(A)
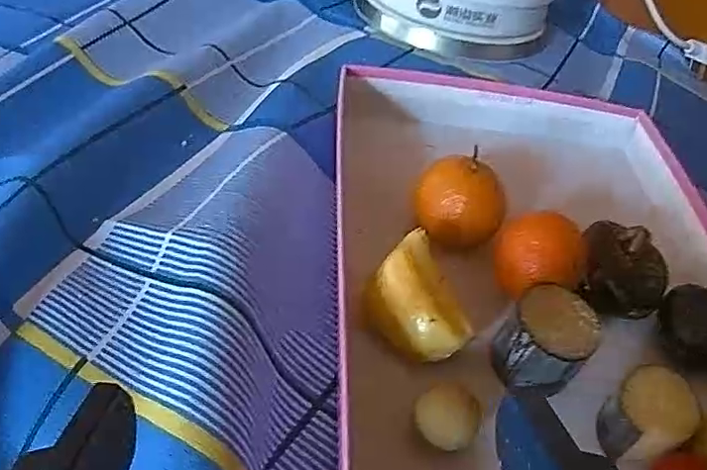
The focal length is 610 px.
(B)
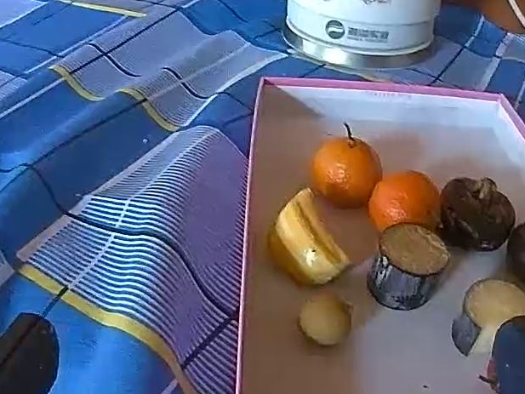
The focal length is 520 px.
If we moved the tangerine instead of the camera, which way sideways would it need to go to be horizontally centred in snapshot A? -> left
